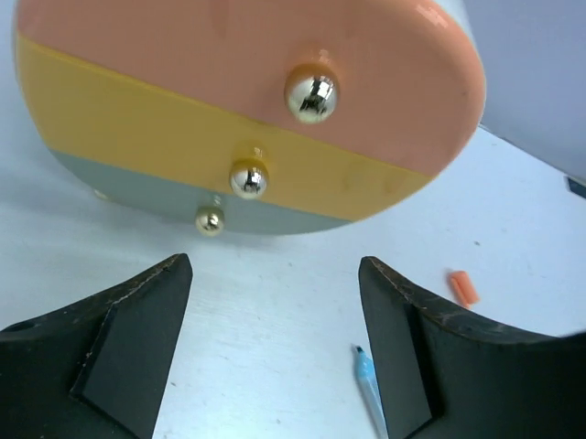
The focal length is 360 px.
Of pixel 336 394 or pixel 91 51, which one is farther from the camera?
pixel 336 394

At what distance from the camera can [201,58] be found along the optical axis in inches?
5.43

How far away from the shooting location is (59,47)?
136 mm

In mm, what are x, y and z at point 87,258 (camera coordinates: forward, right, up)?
(277, -154, -28)

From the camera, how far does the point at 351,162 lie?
7.75 inches

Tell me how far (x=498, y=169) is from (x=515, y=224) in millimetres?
94

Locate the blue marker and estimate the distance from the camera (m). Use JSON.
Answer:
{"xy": [367, 380], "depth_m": 0.339}

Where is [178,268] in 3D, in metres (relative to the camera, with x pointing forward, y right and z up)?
(0.137, -0.041, -0.017)

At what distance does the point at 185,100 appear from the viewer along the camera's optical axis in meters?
0.158

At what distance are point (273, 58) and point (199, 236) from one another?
0.700 ft

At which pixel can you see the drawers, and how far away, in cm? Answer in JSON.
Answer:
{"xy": [265, 137], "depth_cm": 17.9}

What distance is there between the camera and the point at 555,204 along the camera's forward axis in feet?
2.048

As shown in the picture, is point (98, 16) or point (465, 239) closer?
point (98, 16)

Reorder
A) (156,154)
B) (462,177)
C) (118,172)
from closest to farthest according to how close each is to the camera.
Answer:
1. (156,154)
2. (118,172)
3. (462,177)

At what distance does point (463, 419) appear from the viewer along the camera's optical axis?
0.067 metres

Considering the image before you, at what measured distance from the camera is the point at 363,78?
0.144 meters

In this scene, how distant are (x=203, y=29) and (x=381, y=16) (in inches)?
2.43

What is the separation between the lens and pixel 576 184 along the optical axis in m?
0.688

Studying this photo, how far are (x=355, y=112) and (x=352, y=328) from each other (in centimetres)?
25.6
